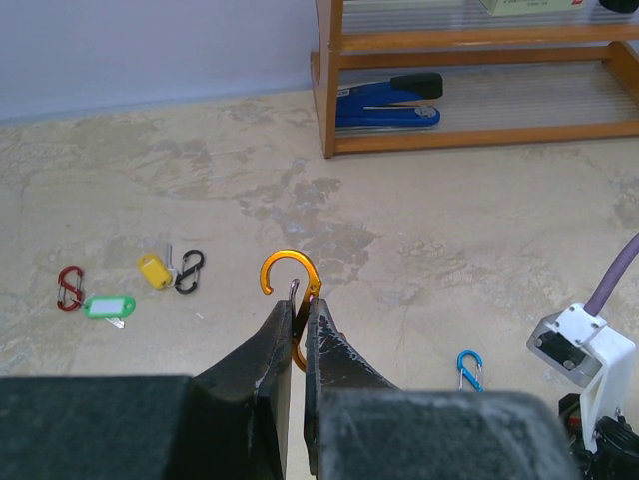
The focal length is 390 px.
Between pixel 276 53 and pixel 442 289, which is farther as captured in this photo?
pixel 276 53

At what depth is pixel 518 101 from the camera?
570 mm

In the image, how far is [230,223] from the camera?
1.461ft

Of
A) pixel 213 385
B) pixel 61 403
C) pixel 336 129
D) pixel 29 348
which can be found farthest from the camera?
pixel 336 129

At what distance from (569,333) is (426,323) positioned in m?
0.17

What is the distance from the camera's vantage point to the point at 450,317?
15.50 inches

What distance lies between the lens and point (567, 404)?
0.867ft

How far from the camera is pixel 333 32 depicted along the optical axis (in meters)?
0.35

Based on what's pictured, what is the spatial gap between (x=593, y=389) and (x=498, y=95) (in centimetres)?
48.3

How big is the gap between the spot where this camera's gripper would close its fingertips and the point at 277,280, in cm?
26.6

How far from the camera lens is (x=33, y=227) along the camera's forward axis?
0.43 metres

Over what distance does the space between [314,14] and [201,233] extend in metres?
0.34

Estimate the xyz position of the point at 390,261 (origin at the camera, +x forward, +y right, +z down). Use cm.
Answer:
(42.6, 7.3, 2.0)

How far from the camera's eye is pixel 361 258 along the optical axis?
42.7cm

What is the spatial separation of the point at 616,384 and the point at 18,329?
490mm

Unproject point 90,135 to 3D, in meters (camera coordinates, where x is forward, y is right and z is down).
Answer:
(0.513, -0.313, -0.144)

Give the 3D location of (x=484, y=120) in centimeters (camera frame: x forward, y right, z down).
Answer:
(54.2, 22.5, -17.2)

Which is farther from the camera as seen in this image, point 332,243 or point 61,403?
point 332,243

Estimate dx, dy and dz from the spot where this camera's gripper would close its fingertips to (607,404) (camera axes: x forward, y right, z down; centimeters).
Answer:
(7.4, 17.2, 6.8)

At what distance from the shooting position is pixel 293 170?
490mm

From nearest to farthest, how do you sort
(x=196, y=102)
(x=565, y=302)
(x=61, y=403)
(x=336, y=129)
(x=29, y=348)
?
(x=61, y=403) → (x=29, y=348) → (x=565, y=302) → (x=336, y=129) → (x=196, y=102)

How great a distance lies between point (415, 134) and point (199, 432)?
50.9cm

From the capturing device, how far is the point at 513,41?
38.8 centimetres

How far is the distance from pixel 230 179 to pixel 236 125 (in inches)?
3.80

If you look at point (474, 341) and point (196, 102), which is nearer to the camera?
point (474, 341)

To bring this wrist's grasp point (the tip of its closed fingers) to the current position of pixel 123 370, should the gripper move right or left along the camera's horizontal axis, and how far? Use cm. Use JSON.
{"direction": "left", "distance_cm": 17.8}

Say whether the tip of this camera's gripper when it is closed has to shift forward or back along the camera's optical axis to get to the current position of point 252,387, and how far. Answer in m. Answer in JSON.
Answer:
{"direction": "back", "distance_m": 0.079}
